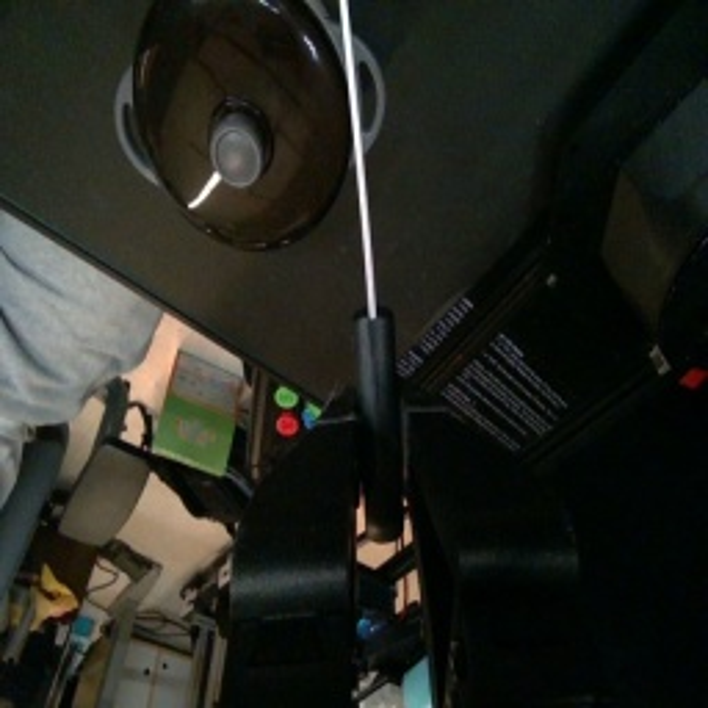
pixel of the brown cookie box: not in view
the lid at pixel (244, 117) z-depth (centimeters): 21.0
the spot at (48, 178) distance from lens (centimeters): 31.1
